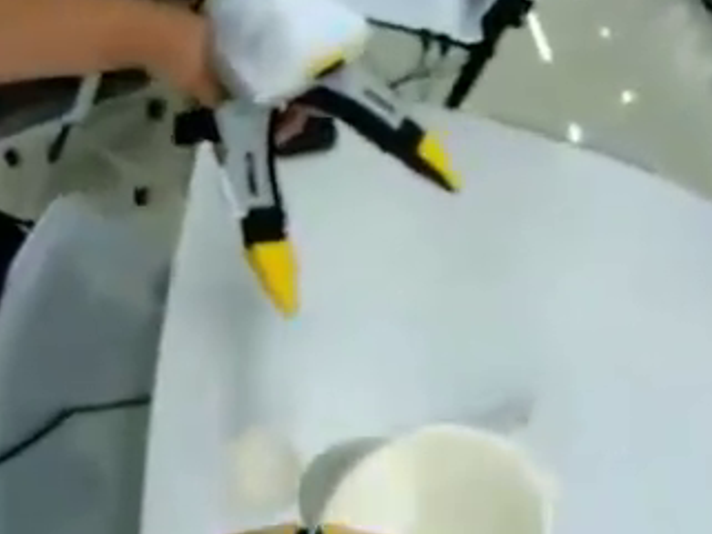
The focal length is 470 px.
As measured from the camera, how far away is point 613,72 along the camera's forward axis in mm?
2399

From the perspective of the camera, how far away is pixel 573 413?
20.94 inches

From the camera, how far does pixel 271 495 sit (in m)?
0.42

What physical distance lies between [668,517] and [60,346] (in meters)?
0.81

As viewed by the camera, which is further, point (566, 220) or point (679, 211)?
point (679, 211)

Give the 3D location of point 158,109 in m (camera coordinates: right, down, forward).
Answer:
(-0.644, -0.547, 1.423)

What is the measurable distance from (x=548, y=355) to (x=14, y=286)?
584mm

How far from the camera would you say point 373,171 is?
1.956ft

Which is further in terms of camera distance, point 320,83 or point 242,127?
point 320,83

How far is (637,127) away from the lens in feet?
7.38

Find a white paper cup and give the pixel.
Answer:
(446, 524)

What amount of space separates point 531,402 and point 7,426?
55.1 centimetres

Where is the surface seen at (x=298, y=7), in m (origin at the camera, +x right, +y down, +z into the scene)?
(-0.025, -0.130, 0.207)

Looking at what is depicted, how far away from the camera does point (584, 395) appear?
1.787ft

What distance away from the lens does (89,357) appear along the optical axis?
38.9cm

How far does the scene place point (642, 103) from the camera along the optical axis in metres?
2.36

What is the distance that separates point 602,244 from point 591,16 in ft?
9.45

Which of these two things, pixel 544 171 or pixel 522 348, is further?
pixel 544 171
